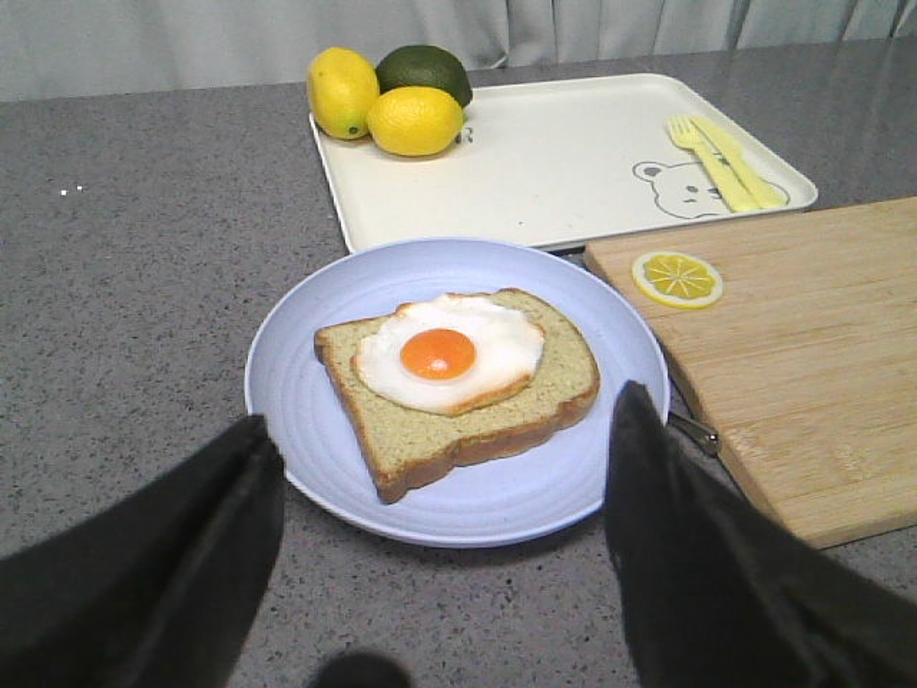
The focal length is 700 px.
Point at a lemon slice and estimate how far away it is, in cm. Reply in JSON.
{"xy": [679, 280], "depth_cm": 45.9}
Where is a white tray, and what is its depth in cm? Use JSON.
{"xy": [559, 164], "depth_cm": 60.9}
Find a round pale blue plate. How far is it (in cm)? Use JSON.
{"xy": [520, 498], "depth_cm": 34.7}
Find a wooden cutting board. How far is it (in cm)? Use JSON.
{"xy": [797, 364], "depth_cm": 40.6}
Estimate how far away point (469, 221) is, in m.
0.537
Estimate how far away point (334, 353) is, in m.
0.391
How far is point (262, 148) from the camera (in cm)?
62.0
